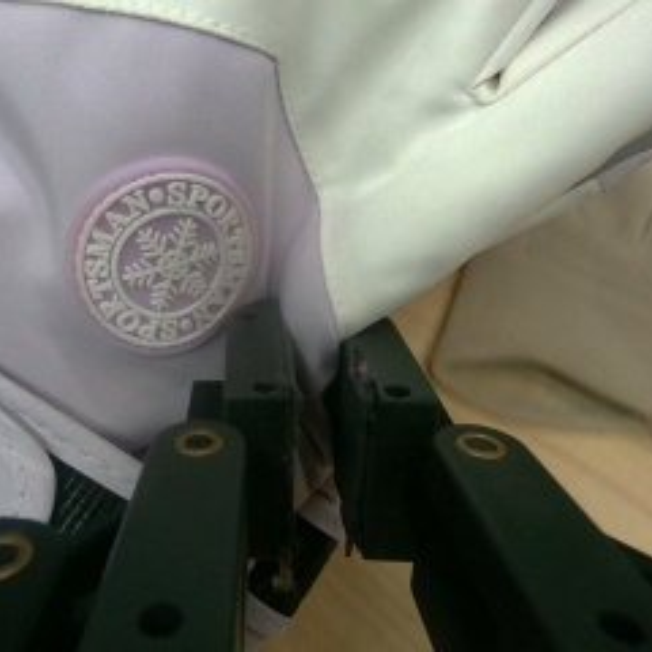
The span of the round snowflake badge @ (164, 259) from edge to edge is 3 centimetres.
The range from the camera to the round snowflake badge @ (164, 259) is 9 centimetres.
